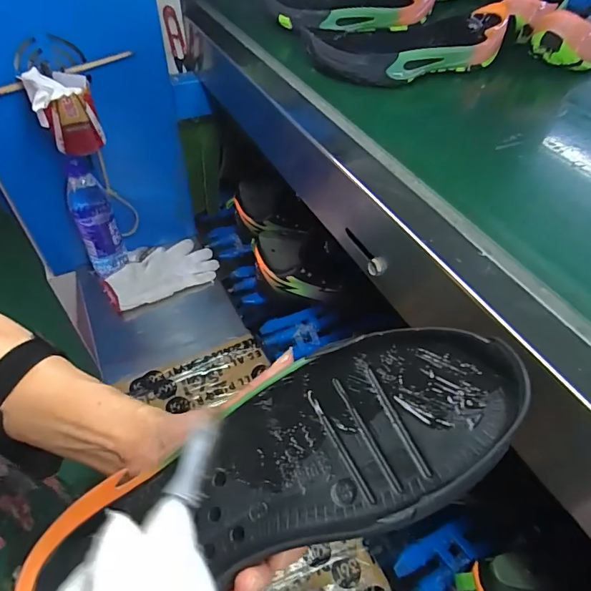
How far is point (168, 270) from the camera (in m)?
0.78
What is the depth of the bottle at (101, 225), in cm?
71.4
